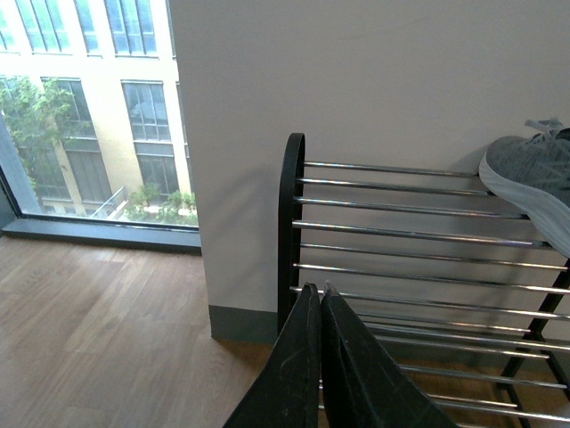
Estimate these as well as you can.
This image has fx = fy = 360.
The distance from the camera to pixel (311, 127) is 54.4 cm.
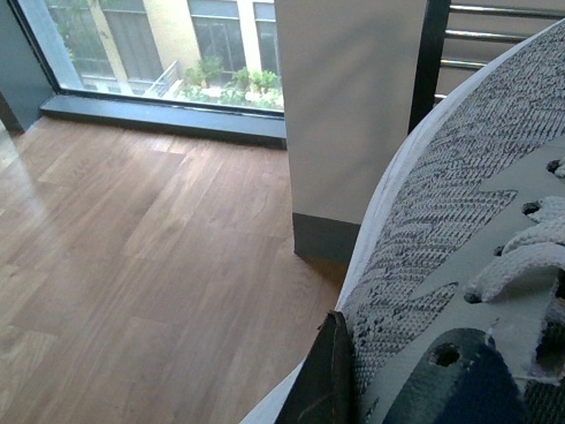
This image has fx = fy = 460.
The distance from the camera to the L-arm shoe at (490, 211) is 9.0 cm.
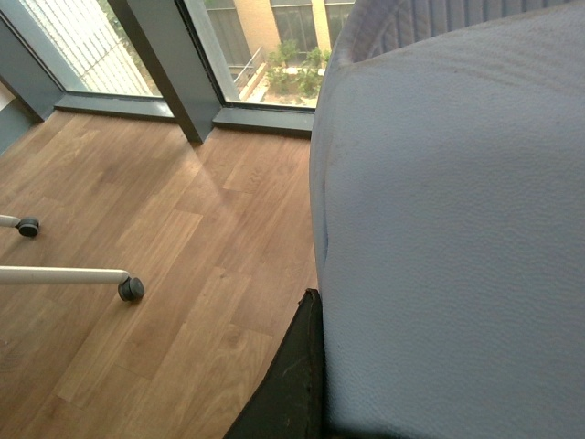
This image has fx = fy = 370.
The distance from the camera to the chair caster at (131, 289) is 84.4 cm.
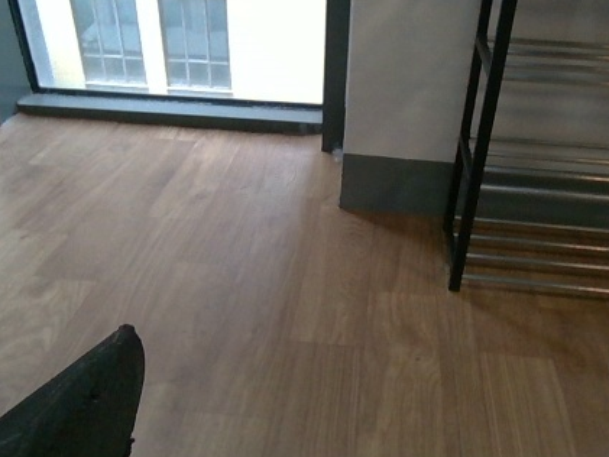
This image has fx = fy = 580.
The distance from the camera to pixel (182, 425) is 71.6 cm.
